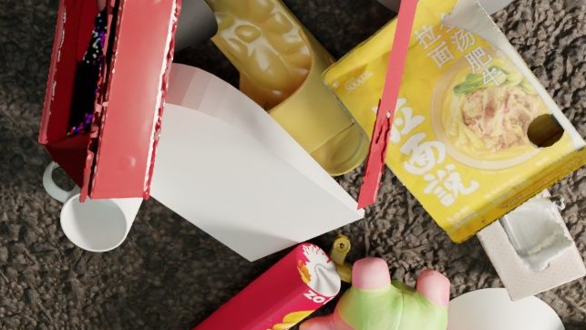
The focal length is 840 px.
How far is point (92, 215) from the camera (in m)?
0.887
